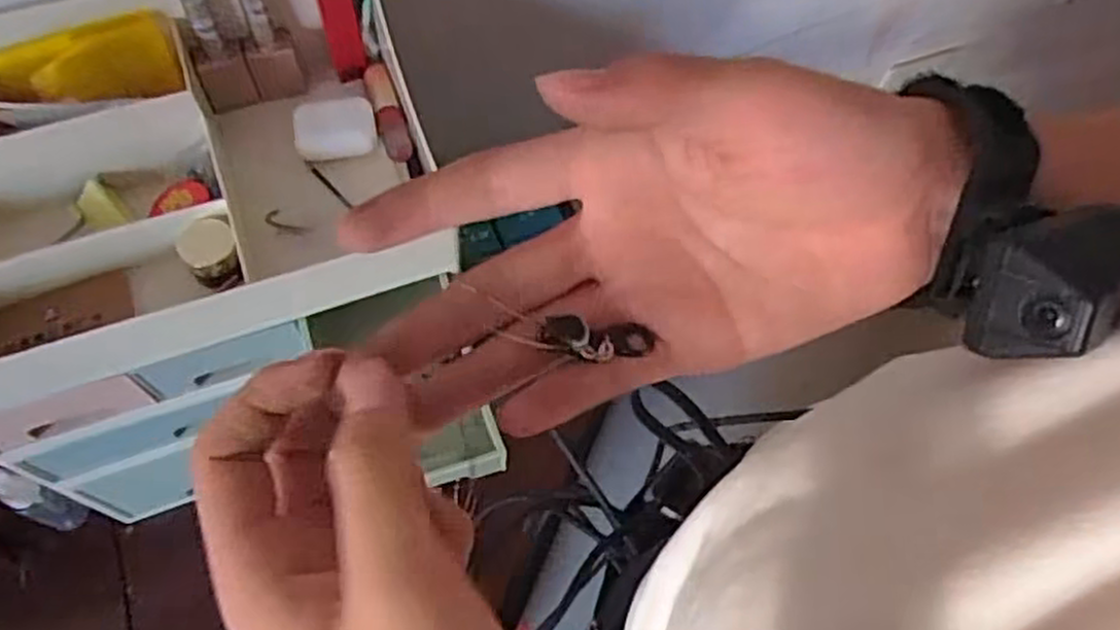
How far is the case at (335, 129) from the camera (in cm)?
52.2
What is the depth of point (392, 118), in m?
0.532
